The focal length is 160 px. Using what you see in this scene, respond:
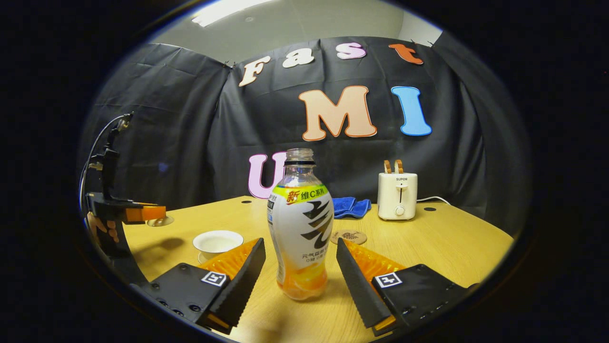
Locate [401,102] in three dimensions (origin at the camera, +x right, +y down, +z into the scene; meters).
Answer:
(0.479, -0.412, 0.567)

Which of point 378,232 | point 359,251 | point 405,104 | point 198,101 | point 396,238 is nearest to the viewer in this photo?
point 359,251

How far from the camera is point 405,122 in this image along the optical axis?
0.575 m

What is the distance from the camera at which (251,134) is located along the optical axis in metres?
0.927

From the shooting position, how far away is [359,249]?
119 mm

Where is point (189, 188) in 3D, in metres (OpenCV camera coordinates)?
(-0.794, 0.103, 0.822)

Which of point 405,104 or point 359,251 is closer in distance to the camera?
point 359,251

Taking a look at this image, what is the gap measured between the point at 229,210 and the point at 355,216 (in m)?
0.584

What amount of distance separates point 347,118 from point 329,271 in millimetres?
725

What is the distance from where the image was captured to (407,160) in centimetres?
59.0

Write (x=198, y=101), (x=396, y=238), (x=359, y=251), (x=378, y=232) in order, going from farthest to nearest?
(x=198, y=101)
(x=378, y=232)
(x=396, y=238)
(x=359, y=251)

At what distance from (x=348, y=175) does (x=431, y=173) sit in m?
0.425

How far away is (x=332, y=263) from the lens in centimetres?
25.6

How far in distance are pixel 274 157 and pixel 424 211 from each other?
826 mm

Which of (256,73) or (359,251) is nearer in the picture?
(359,251)

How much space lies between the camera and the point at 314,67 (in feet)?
2.433

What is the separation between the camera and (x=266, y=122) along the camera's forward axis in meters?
0.884

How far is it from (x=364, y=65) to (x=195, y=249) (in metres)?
1.199

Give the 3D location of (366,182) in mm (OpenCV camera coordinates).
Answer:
(290, 41, 690)

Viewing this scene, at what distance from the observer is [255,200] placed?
2.817 feet

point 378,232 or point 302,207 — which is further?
point 378,232

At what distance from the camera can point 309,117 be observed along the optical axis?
773 mm

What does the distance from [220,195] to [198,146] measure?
0.446 metres
